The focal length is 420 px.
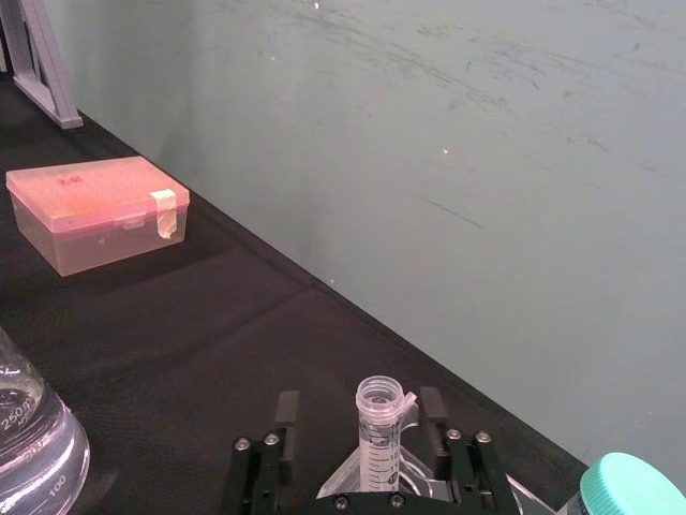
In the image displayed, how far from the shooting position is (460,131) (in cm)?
63.4

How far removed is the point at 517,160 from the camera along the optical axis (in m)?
0.597

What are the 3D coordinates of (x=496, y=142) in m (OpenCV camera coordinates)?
(0.224, -0.168, 0.607)

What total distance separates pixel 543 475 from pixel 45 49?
0.665 meters

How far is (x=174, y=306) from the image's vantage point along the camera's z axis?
0.336m

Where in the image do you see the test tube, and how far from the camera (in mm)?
(376,427), 155 mm

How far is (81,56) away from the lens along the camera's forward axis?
1191 mm

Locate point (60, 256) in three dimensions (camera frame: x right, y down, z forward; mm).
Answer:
(-215, -1, 320)

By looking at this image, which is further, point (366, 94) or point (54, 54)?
point (366, 94)

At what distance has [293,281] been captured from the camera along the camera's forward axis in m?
0.399

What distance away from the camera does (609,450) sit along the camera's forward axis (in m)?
0.663

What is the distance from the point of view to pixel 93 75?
1.191 meters

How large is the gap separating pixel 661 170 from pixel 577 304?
211mm

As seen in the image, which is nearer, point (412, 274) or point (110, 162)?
point (110, 162)

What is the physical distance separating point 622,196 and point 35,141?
2.361 feet

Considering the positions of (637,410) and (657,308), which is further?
(637,410)

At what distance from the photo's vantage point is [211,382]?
0.945ft

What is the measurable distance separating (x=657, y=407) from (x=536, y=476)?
42.4 centimetres
